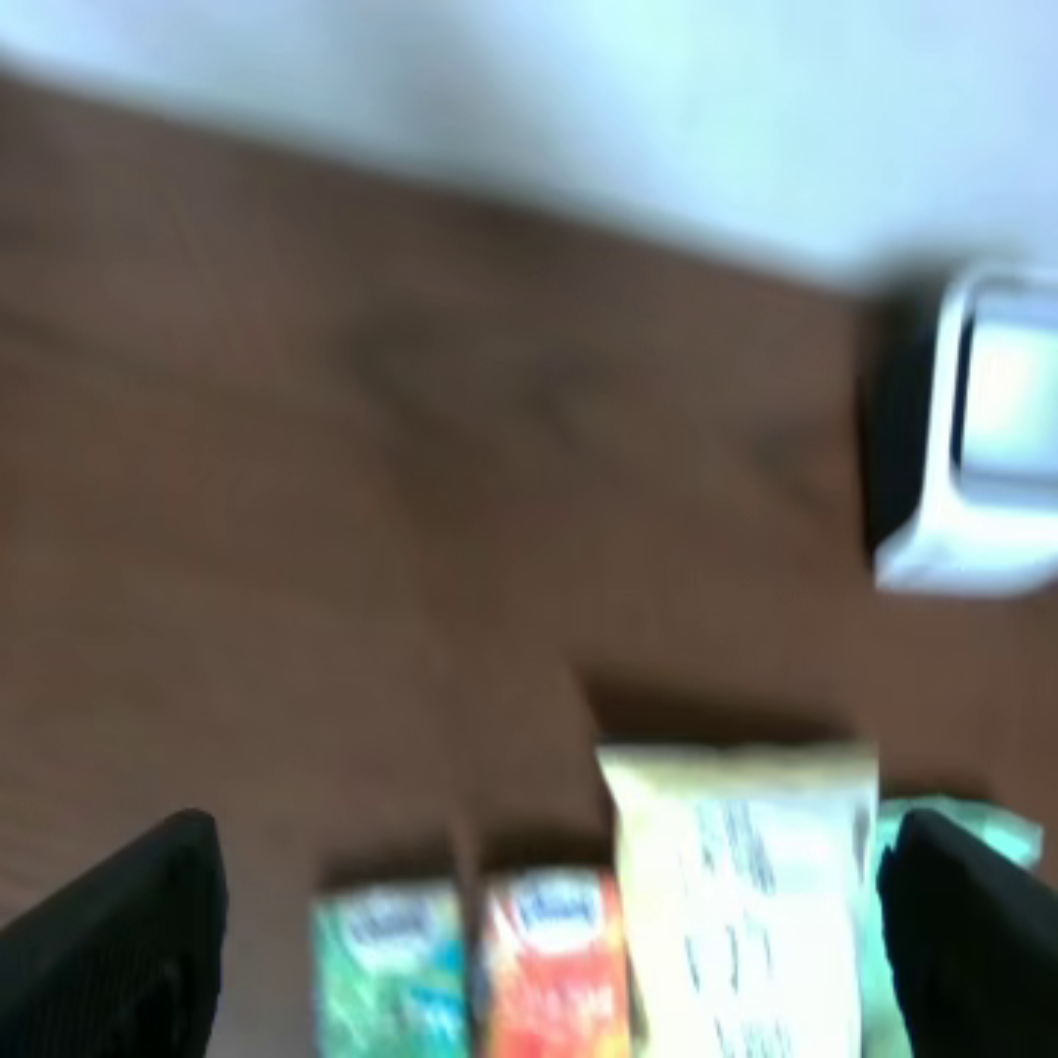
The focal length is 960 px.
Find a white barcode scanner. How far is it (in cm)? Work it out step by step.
Pixel: (988, 401)
Opposite edges: (969, 592), (1002, 264)
Size in the image = √((1002 - 969)² + (592 - 264)²) = 330 px
Real size ≈ 14.4 cm
Distance = focal length × real size / size in the image = 960 × 14.4 / 330 = 41.9 cm
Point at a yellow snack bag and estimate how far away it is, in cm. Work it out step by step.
Pixel: (747, 821)
Opposite edges: (623, 903), (861, 900)
Size in the image = √((861 - 623)² + (903 - 900)²) = 238 px
Real size ≈ 8.7 cm
Distance = focal length × real size / size in the image = 960 × 8.7 / 238 = 35.1 cm
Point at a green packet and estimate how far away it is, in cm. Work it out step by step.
Pixel: (386, 930)
Opposite edges: (319, 975), (463, 969)
Size in the image = √((463 - 319)² + (975 - 969)²) = 144 px
Real size ≈ 5.0 cm
Distance = focal length × real size / size in the image = 960 × 5.0 / 144 = 33.3 cm
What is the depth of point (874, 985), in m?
0.364
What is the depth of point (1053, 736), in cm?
44.8
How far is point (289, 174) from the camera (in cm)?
44.1
